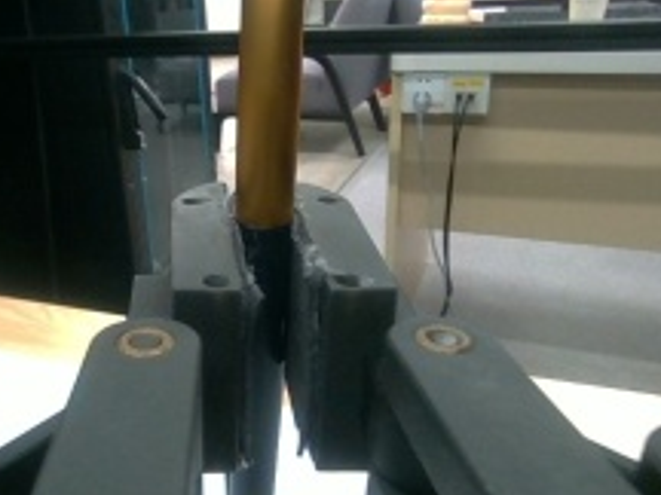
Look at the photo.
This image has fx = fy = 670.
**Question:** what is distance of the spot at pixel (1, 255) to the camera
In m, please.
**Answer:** approx. 1.45 meters

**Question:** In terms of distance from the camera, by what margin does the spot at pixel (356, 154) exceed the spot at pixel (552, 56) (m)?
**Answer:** approx. 2.08 meters

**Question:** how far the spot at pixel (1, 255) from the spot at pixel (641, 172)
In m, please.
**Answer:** approx. 1.36 meters

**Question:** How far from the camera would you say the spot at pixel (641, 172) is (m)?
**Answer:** approx. 1.41 meters

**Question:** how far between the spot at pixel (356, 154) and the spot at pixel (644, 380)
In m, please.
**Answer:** approx. 2.04 meters

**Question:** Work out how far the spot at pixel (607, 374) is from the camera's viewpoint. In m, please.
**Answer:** approx. 1.67 meters

